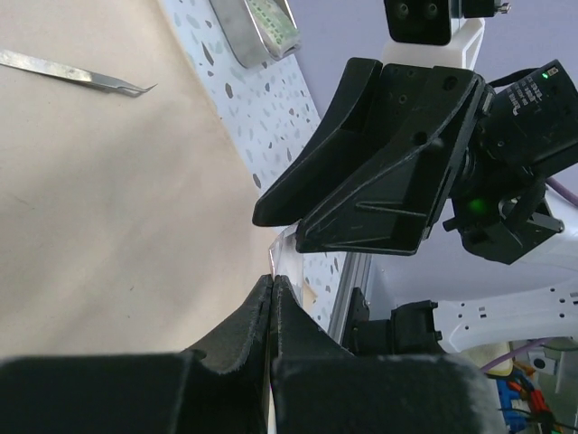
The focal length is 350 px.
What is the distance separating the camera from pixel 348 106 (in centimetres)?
19.8

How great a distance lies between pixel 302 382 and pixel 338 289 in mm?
580

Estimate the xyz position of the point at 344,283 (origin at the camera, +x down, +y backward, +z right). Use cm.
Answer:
(11.2, -62.5, 8.8)

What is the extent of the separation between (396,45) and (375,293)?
25.24 inches

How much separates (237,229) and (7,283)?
209 millimetres

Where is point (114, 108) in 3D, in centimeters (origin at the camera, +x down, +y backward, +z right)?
(-8.3, -26.2, -13.6)

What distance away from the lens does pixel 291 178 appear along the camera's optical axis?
0.181m

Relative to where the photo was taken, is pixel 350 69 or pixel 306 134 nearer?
pixel 350 69

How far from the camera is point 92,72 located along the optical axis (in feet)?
0.814

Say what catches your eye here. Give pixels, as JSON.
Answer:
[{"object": "small clear sachet", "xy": [287, 256]}]

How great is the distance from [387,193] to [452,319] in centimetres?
39.2

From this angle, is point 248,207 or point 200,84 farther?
point 248,207

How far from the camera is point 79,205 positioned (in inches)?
8.85

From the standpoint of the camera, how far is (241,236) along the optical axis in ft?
1.218

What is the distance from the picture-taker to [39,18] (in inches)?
8.84

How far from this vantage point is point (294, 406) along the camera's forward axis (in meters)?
0.030

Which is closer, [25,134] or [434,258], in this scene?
[25,134]

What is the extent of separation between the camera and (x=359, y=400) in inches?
1.21
